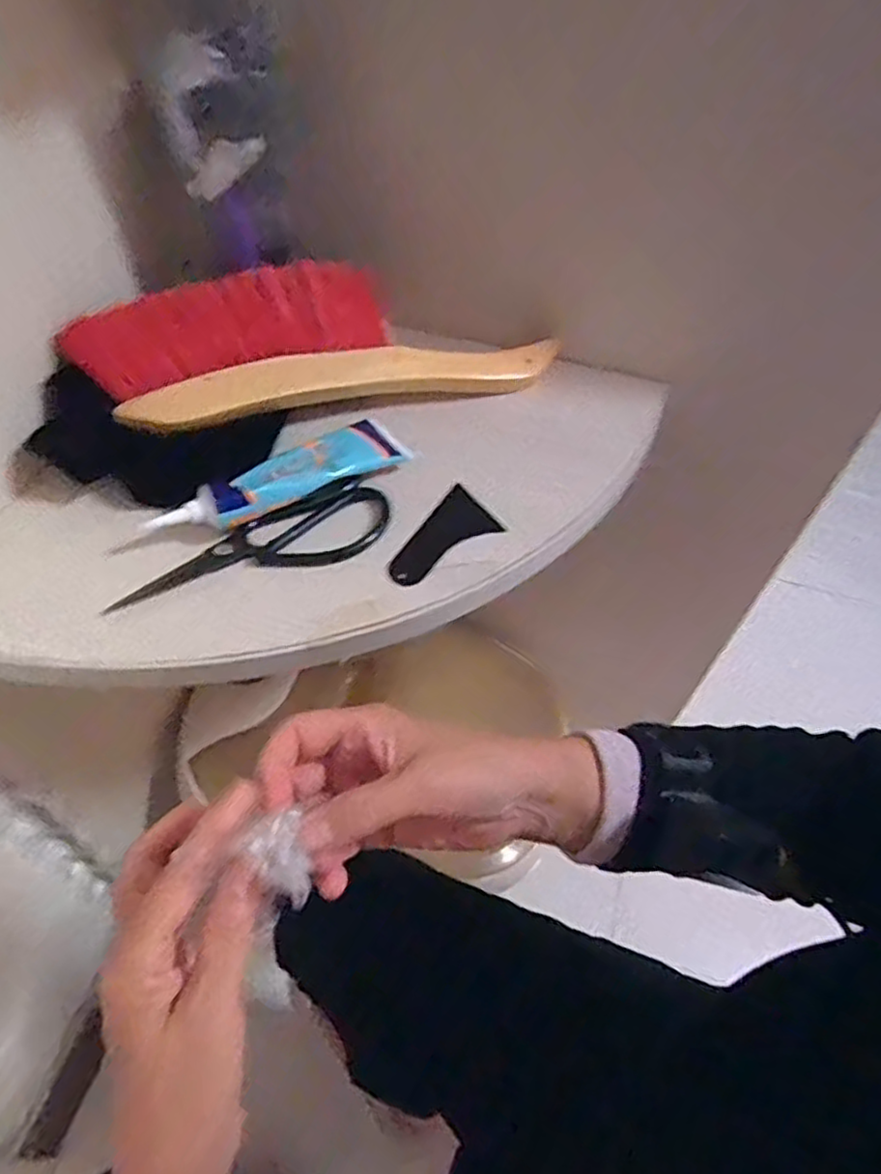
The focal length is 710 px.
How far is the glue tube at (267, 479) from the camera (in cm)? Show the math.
Edge pixels: (147, 531), (393, 438)
Physical size across the view ≈ 18.2 cm
Size in pixels = √((393 − 147)² + (531 − 438)²) = 263 px
Distance from the camera = focal length × physical size / size in pixels = 710 × 18.2 / 263 = 49.1 cm
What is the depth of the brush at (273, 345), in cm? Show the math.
Edge pixels: (104, 392), (553, 341)
Physical size across the view ≈ 35.3 cm
Size in pixels = √((553 − 104)² + (392 − 341)²) = 452 px
Distance from the camera = focal length × physical size / size in pixels = 710 × 35.3 / 452 = 55.4 cm
